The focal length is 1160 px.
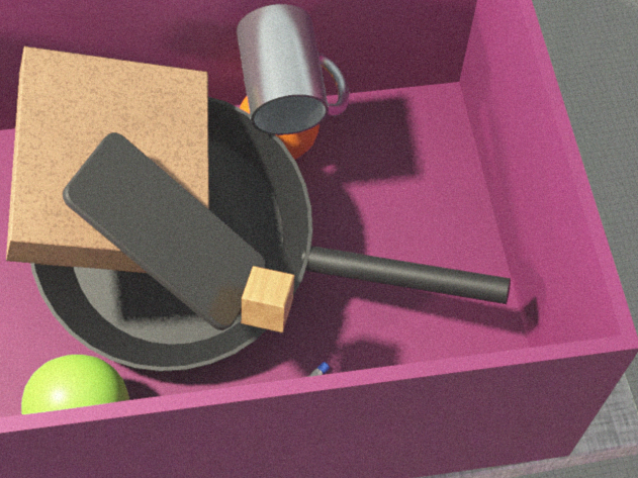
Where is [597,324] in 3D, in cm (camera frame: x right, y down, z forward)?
(19.8, 6.1, 82.4)

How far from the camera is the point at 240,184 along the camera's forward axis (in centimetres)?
102.3

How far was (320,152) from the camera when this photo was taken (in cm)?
110.2

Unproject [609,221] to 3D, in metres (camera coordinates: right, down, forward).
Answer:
(0.493, -0.029, 1.966)

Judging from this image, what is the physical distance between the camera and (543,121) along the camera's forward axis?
0.89 meters

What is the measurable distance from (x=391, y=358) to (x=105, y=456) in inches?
11.63

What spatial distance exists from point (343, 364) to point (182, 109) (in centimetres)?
25.6

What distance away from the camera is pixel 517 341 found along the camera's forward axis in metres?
1.01

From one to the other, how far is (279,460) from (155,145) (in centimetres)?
26.6

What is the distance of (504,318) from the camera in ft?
3.35

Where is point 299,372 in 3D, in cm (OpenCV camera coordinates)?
(-1.6, 11.4, 99.1)

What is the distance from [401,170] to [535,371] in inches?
14.03

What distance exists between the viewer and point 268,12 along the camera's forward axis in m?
0.97

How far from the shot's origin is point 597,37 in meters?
2.16

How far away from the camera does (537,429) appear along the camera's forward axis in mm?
891

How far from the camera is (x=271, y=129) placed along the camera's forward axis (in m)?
0.99

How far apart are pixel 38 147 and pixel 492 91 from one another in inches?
15.70
